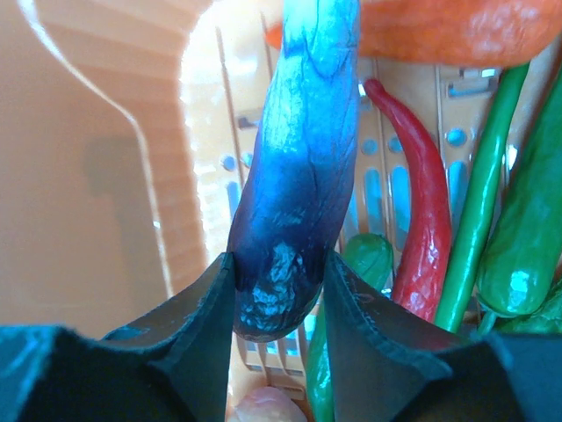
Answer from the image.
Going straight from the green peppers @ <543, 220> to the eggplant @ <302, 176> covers 13.2 centimeters.
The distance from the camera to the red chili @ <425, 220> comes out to 20.2 centimeters.
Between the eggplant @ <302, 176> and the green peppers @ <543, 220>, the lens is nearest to the eggplant.
